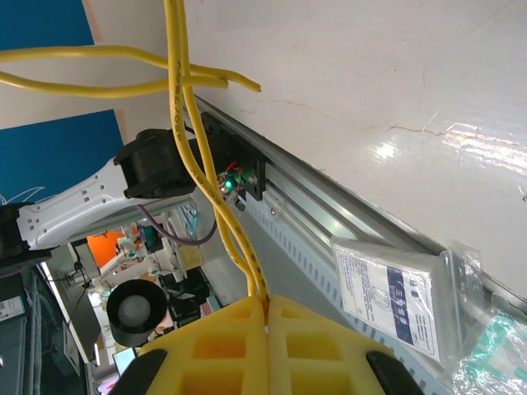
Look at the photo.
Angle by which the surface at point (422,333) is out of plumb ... 84°
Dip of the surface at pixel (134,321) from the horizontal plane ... 88°
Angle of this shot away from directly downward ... 66°
